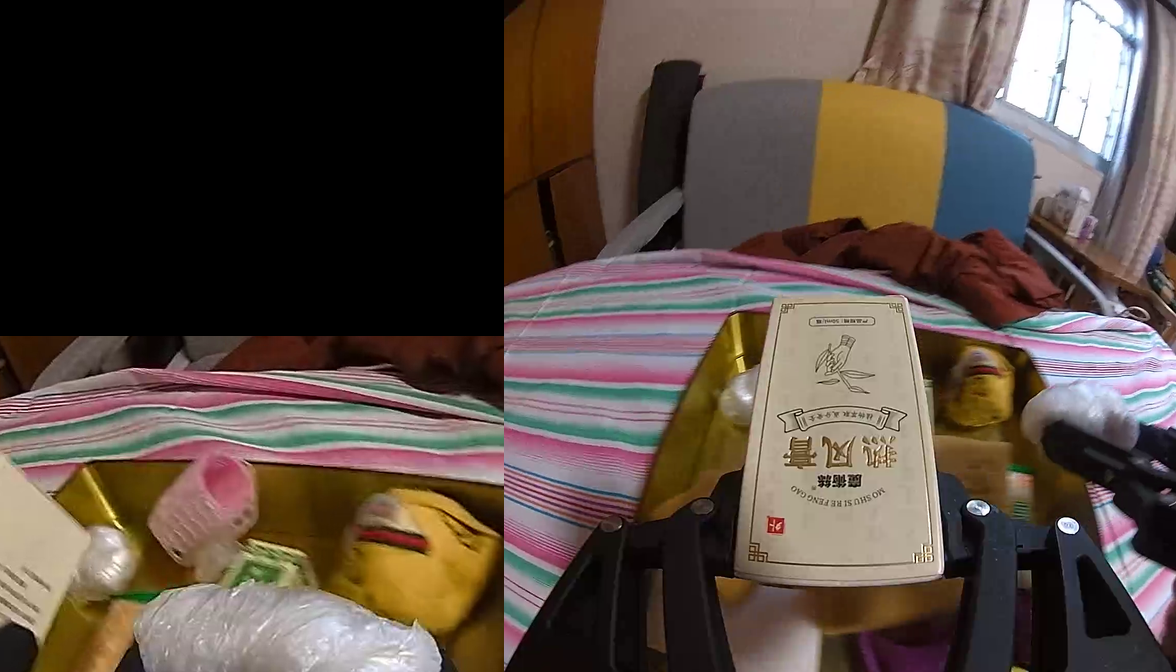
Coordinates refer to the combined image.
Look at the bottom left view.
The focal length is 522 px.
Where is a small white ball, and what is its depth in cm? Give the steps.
Pixel: (110, 562)
Edges: (97, 601), (117, 527)
Apparent span = √((117 − 97)² + (601 − 527)²) = 77 px
True span ≈ 4.3 cm
Depth = focal length × true span / apparent span = 522 × 4.3 / 77 = 29.2 cm
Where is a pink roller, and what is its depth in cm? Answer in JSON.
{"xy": [208, 507], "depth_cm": 25.8}
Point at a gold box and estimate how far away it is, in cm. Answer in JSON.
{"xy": [93, 494], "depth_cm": 33.6}
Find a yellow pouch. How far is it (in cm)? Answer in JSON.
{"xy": [424, 554], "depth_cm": 20.9}
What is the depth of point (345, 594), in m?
0.217
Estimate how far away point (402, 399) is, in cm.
37.4
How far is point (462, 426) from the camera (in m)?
0.347
